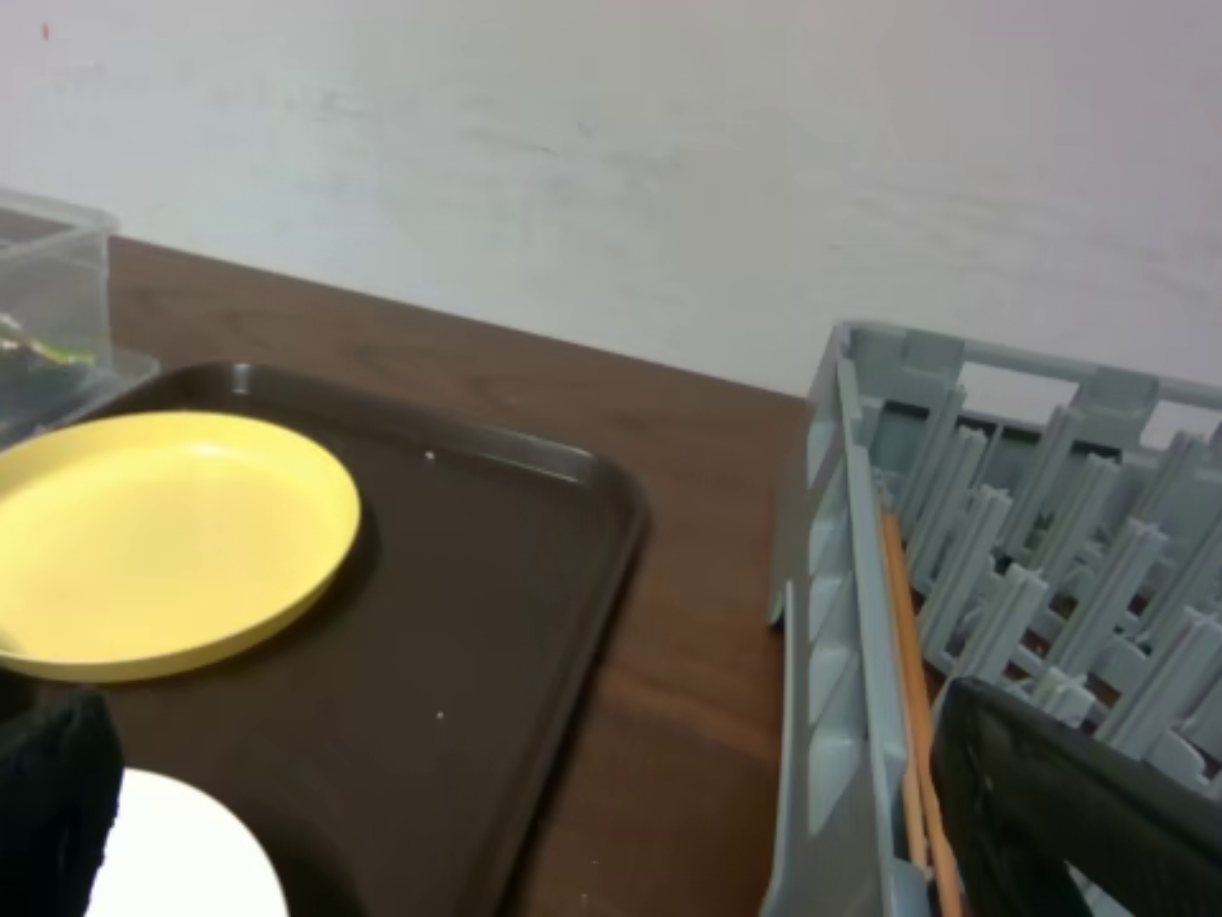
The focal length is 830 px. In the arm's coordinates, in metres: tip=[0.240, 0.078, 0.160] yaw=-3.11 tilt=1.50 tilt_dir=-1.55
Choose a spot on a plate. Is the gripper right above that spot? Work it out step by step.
Plate: pixel (128, 548)
Spot straight below the gripper: below the picture
Offset right in the picture ≈ -0.163 m
Offset up in the picture ≈ 0.241 m
Picture right, in the arm's axes = (cos(yaw), sin(yaw)) = (cos(-3.11), sin(-3.11)) = (-1.000, -0.032)
Picture up, in the arm's axes = (-sin(yaw), cos(yaw)) = (0.032, -1.000)
Move = offset right * picture right + offset up * picture up = -0.163 * (-1.000, -0.032) + 0.241 * (0.032, -1.000) = (0.171, -0.236) m
New position = tip + move = (0.240, 0.078) + (0.171, -0.236) = (0.411, -0.158) m
Distance to move = sqrt(0.171^2 + (-0.236)^2) = 0.291 m
Lined up (within 0.02 m)? 0.291 >= 0.02, so no
